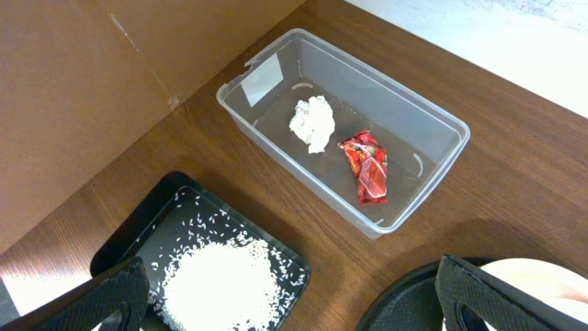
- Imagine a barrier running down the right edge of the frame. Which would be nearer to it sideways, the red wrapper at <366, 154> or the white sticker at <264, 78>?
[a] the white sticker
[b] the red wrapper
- b
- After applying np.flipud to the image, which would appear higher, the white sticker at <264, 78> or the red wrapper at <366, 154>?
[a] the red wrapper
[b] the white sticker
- a
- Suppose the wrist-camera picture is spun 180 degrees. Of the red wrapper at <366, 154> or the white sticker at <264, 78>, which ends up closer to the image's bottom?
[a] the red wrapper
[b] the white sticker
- b
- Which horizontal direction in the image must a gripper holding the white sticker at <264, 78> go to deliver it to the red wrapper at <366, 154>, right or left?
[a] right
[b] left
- a
